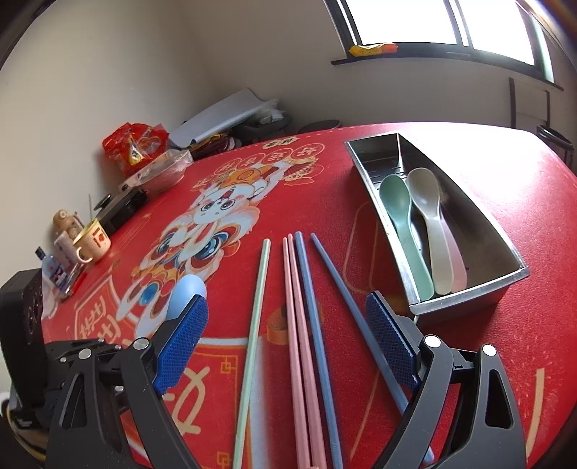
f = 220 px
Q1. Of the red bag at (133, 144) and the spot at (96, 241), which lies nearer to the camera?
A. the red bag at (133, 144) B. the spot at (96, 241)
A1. B

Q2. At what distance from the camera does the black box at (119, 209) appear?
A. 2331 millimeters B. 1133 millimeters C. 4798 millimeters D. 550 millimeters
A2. D

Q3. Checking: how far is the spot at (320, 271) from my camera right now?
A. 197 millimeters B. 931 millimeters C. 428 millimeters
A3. A

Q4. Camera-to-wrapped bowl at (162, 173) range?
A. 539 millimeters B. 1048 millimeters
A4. A

